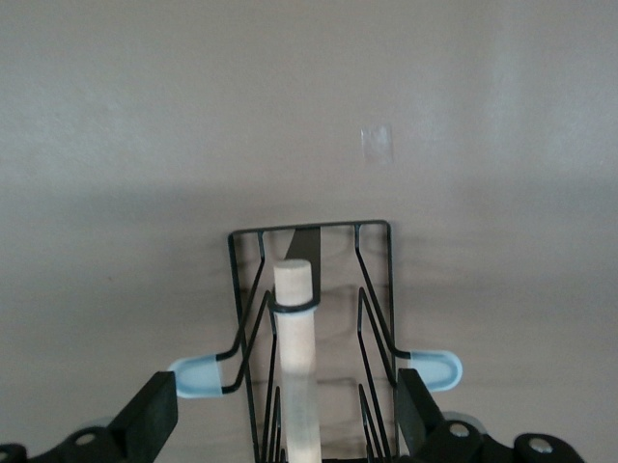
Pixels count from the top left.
How far is the surface at (x=393, y=31) from where the picture was taken?
(A) 575 millimetres (B) 278 millimetres (C) 400 millimetres (D) 828 millimetres
Answer:
(B) 278 millimetres
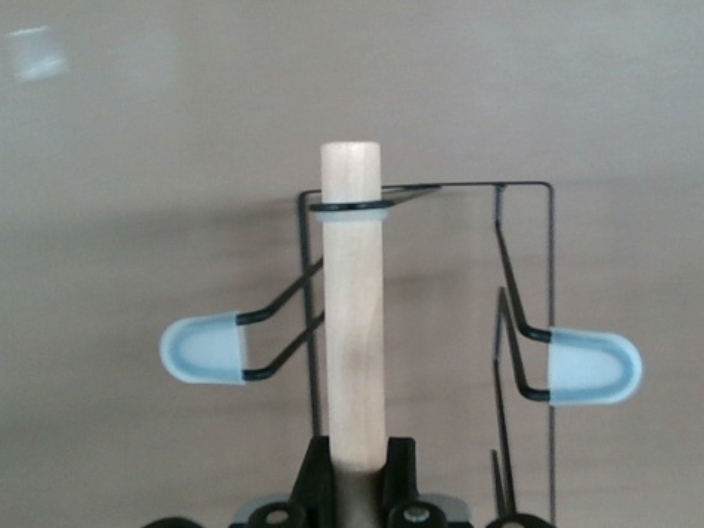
How far is the surface at (x=219, y=266) from where the picture was taken?
(A) 90 millimetres (B) 870 millimetres (C) 192 millimetres (D) 409 millimetres
Answer:
(D) 409 millimetres
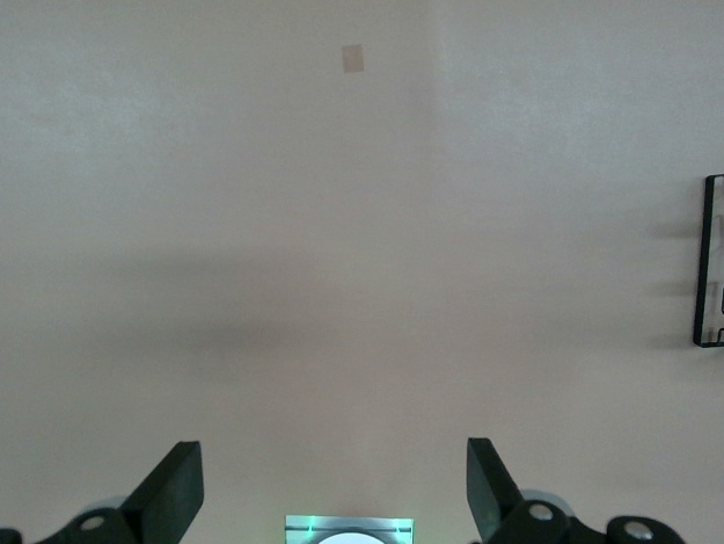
How far is the surface at (x=317, y=259) from where the picture was taken?
(A) 587 millimetres (B) 298 millimetres
Answer:
(A) 587 millimetres
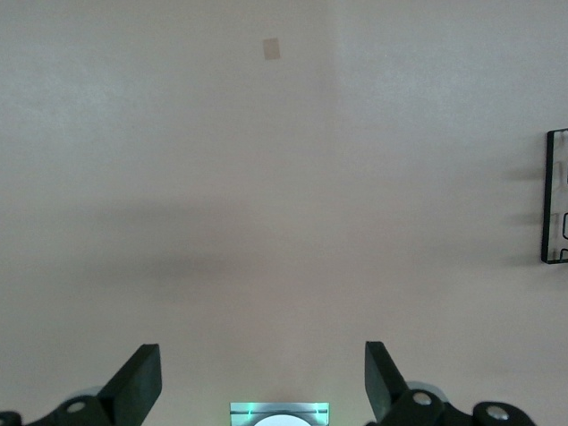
How far is the surface at (x=7, y=270) from where the picture was taken?
(A) 619 millimetres (B) 333 millimetres
Answer:
(A) 619 millimetres
